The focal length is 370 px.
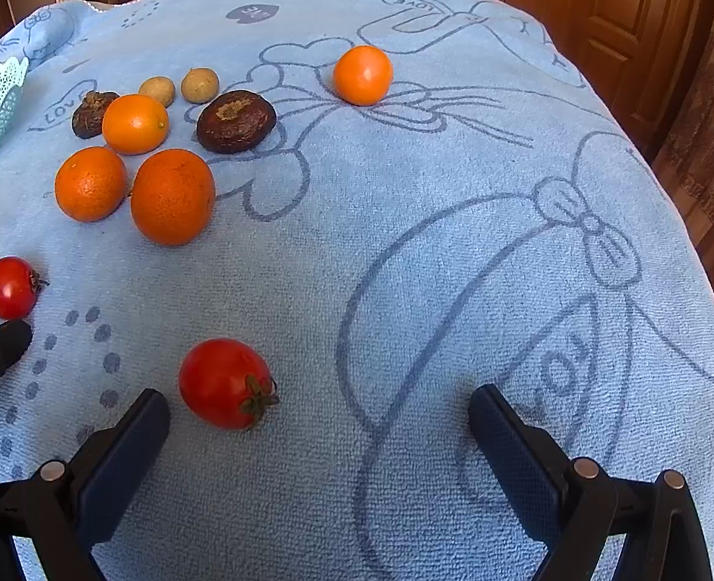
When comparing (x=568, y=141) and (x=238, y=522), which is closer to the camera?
(x=238, y=522)

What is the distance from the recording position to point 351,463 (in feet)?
0.323

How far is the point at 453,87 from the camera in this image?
0.227 meters

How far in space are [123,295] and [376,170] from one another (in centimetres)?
12.6

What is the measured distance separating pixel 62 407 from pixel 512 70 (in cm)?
37.2

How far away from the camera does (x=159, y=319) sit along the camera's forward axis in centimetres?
12.0

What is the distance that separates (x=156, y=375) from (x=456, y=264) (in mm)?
118

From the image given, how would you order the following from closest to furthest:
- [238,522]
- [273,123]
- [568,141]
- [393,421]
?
[238,522], [393,421], [273,123], [568,141]

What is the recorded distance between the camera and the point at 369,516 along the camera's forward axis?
90mm

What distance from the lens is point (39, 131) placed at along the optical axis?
19.4 centimetres

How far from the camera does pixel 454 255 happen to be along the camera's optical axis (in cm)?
14.4

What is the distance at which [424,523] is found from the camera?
8.9cm

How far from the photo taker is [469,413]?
0.353 ft

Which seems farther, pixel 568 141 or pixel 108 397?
pixel 568 141

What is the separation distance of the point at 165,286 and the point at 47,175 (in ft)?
0.487

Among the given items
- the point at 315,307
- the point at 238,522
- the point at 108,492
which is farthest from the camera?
the point at 315,307

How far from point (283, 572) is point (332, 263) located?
0.106 meters

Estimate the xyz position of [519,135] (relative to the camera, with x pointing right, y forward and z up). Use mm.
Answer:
(104, 200, 95)

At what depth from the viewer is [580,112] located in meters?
0.233

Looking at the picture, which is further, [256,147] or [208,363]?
[256,147]

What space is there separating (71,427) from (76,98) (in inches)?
11.70

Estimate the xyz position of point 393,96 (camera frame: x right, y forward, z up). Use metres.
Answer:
(0.026, 0.212, 0.124)

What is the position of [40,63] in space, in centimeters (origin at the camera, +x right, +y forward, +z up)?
(-40.9, 27.7, 30.6)
